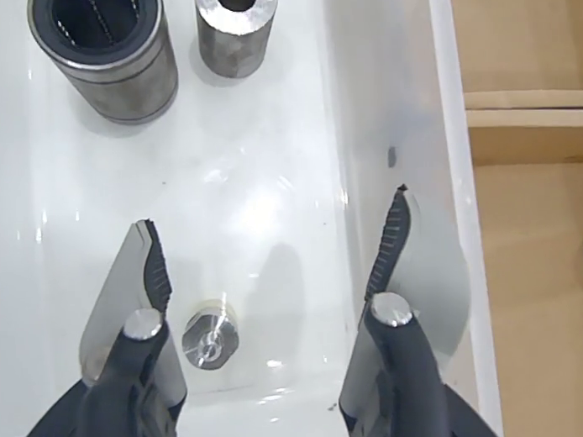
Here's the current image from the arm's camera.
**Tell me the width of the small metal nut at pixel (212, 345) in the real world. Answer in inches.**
1.2 in.

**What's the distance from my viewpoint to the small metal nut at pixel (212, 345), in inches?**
8.5 in.

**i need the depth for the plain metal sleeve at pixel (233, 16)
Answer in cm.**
17.9 cm.

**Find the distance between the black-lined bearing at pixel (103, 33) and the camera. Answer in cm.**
18.5 cm.

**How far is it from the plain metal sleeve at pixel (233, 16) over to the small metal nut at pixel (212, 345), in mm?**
164 mm.

